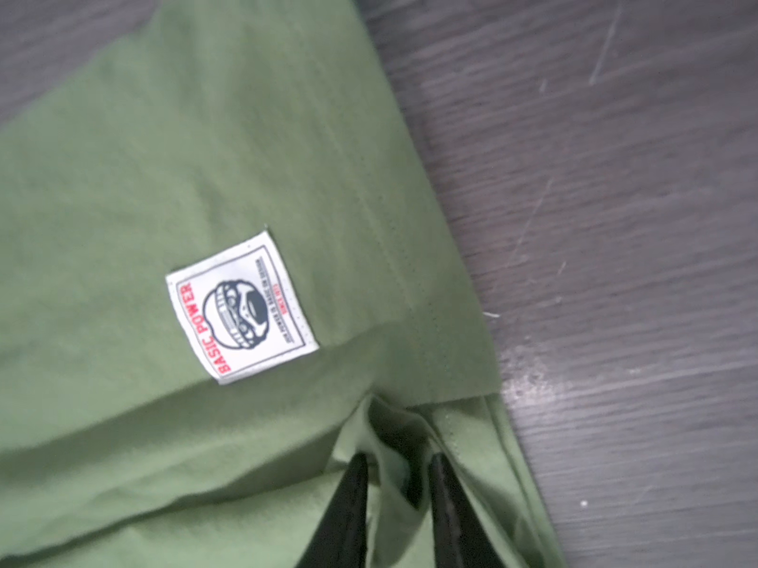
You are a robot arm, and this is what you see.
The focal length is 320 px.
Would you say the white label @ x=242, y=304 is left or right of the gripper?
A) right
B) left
B)
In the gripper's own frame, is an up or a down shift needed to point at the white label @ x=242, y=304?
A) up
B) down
A)
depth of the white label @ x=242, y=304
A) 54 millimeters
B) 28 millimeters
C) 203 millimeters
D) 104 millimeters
D)
